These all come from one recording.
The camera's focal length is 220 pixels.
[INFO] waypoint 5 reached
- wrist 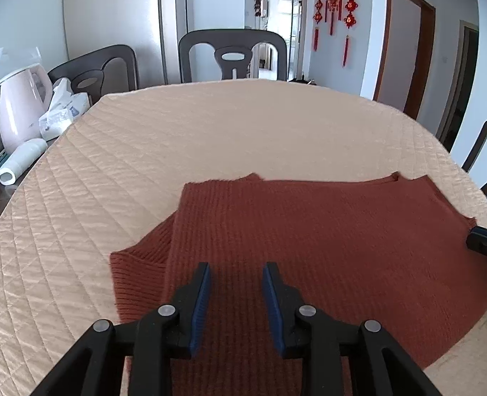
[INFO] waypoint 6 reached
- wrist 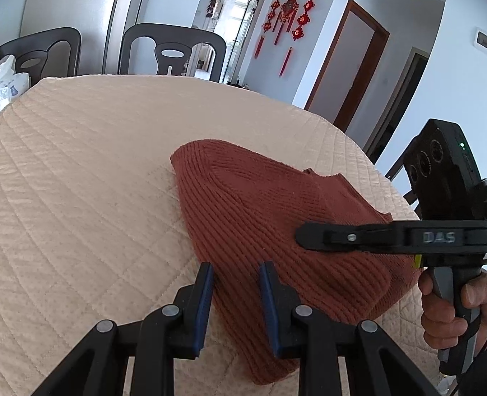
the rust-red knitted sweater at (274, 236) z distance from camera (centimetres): 15.0
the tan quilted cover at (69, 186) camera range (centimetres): 16.0
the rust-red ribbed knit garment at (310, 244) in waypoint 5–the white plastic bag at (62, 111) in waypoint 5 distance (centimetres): 53.8
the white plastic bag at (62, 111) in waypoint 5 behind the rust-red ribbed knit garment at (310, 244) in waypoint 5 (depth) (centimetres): 18.6
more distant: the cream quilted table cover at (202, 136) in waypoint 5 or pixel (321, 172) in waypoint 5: cream quilted table cover at (202, 136) in waypoint 5
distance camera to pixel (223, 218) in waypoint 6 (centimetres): 15.9
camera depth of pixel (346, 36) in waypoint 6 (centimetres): 198.4
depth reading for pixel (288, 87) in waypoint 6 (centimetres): 240.4
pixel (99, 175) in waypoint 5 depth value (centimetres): 23.0
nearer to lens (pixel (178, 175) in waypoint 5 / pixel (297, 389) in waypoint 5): pixel (297, 389) in waypoint 5
